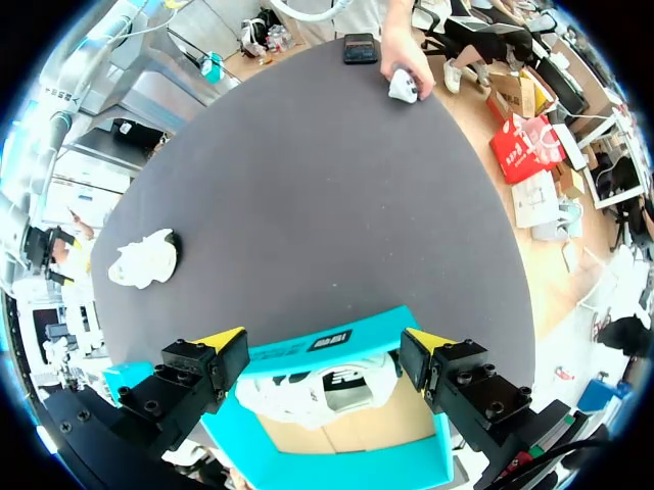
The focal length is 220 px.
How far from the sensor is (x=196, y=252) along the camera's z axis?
415 mm

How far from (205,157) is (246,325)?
0.396 metres

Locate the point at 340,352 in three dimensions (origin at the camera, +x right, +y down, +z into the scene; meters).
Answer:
(0.016, 0.108, 0.209)

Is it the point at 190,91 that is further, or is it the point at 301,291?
the point at 190,91

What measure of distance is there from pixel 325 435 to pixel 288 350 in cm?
23.8

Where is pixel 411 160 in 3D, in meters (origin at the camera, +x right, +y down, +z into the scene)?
(0.144, -0.150, 0.321)

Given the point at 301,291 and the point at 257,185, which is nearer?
the point at 301,291

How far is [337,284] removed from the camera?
338mm

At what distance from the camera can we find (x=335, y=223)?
345 millimetres

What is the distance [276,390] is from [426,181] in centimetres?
39.9

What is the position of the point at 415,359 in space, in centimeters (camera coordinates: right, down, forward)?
(4.1, 5.1, 8.4)

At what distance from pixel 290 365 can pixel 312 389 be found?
0.054 metres

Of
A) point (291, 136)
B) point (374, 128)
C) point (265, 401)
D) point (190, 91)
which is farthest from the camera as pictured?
point (190, 91)

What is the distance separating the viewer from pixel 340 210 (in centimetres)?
34.4

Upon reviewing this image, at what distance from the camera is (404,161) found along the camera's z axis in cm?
32.4

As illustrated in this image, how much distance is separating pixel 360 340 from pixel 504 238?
0.295 m

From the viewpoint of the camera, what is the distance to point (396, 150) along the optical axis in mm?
327

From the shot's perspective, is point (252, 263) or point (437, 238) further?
point (252, 263)

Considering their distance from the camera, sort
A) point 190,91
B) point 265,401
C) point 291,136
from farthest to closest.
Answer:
point 190,91 → point 291,136 → point 265,401

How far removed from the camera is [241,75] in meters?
1.392

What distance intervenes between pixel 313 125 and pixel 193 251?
1.206 ft

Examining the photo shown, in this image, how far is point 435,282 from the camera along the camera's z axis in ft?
0.987

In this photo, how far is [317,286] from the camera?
345 millimetres
